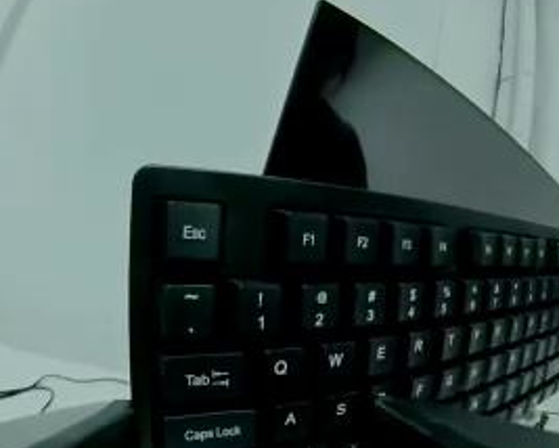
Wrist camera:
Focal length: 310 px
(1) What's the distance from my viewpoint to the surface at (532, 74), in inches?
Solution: 26.9 in
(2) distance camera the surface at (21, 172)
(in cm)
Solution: 36.6 cm
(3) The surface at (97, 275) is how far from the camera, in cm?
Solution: 41.7 cm
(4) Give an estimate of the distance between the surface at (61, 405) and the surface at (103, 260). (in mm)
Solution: 215 mm
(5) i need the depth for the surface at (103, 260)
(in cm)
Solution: 42.1 cm
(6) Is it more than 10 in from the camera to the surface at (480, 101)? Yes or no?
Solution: yes
